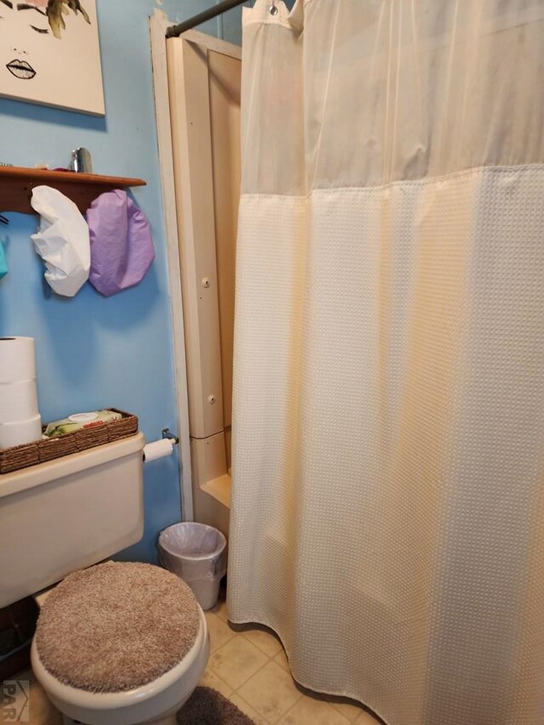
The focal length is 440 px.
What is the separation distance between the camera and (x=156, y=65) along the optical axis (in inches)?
54.4

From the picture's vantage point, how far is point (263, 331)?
50.7 inches

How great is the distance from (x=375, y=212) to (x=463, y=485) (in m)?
0.65

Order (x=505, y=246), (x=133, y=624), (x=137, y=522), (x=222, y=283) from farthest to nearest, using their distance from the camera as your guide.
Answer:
1. (x=222, y=283)
2. (x=137, y=522)
3. (x=133, y=624)
4. (x=505, y=246)

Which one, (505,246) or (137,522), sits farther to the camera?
(137,522)

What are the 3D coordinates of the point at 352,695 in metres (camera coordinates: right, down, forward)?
(0.24, 0.98, 1.30)

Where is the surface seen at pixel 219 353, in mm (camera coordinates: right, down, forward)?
(-199, -36, 1692)

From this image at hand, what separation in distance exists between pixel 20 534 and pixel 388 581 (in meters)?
0.96

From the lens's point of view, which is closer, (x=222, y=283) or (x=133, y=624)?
(x=133, y=624)

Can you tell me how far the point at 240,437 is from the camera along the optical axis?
134 centimetres

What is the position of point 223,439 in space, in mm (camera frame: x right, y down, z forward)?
(-195, 308, 1768)

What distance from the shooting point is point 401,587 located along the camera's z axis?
1.13 metres

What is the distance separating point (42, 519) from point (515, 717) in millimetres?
1229

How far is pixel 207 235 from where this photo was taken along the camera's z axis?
1.56 m

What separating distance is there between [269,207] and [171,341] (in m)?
0.62

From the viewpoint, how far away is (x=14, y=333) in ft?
4.04

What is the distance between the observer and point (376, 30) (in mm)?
979

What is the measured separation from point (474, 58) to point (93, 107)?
3.25ft

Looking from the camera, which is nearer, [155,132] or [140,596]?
[140,596]

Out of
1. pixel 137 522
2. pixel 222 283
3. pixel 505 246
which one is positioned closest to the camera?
pixel 505 246

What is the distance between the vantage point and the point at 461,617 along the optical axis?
1008 mm

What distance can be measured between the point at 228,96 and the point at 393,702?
1.95 metres

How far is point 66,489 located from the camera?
121 centimetres
